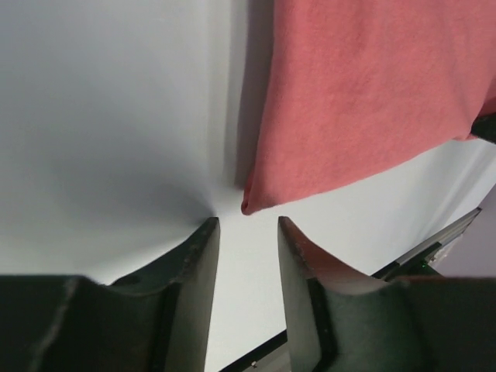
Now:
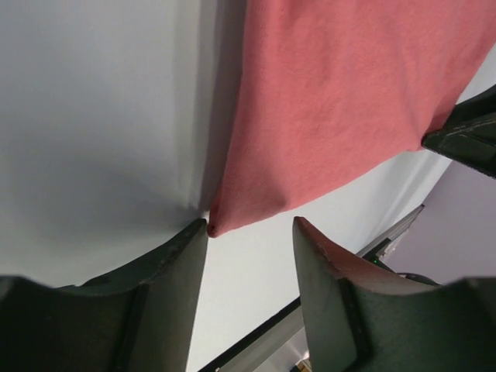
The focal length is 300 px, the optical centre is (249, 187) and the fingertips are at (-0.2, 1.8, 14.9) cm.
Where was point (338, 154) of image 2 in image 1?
[377, 134]
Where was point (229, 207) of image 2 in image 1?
[262, 182]
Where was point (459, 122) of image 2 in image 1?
out of view
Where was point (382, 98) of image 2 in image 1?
[426, 75]
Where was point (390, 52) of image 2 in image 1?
[434, 22]
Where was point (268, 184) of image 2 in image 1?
[302, 160]
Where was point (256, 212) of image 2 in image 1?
[289, 190]
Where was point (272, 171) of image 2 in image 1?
[305, 147]
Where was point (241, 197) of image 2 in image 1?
[274, 173]
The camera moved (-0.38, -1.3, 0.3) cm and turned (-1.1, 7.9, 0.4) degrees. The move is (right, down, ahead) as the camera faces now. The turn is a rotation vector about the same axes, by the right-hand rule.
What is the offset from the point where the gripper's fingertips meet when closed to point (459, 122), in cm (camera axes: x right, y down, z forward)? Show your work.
In image 1: out of view, so can't triangulate
Estimated depth: about 27.2 cm
Right of the camera: about 19.4 cm
Down from the camera: about -5.9 cm
Offset = (right, down, depth) - fingertips = (19.4, -5.9, 27.2) - (-0.2, 1.8, 14.9) = (19.6, -7.7, 12.3) cm
Between the fingers? no
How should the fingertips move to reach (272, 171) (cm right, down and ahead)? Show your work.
In image 1: (305, 147)
Lens distortion: small
Corrected for the turn = (305, 147) rotated by (1.1, -7.9, -0.4) degrees = (263, 142)
Parallax in y = 142 - 171 = -29 px
Pixels from centre = 142 - 187 = -45 px
Depth = (focal length * move down - pixels from centre * move ahead) / parallax = (300 * (-1.3) - (-45) * 0.3) / (-29) = (-390 - (-13.5)) / (-29) = -376.5 / (-29) = 13.0 cm
Right of the camera = (x - centre x) * depth / focal length = (272 - 249) * 13.0 / 300 = 1.0 cm
Down from the camera = (y - centre y) * depth / focal length = (171 - 187) * 13.0 / 300 = -0.7 cm
Offset = (right, down, depth) - fingertips = (1.0, -0.7, 13.0) - (-0.2, 1.8, 14.9) = (1.2, -2.5, -1.9) cm
Between the fingers? no
